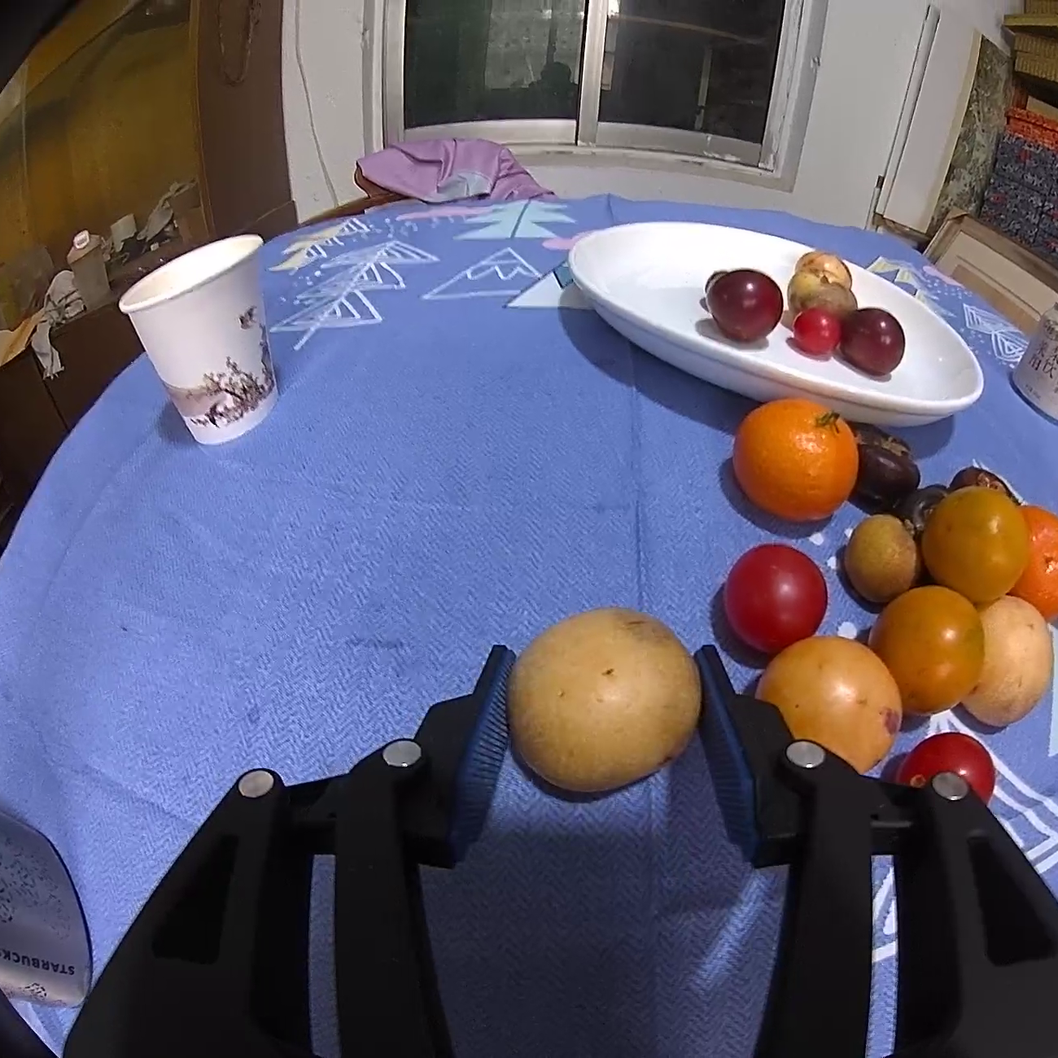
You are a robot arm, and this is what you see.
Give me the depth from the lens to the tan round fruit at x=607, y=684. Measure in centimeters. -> 9.8 centimeters
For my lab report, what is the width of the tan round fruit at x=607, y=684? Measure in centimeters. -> 4.2 centimeters
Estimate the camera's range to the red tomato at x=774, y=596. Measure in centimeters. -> 12.5 centimeters
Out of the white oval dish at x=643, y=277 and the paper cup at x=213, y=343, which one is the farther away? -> the white oval dish
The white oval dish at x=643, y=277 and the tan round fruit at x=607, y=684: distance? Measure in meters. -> 0.280 meters
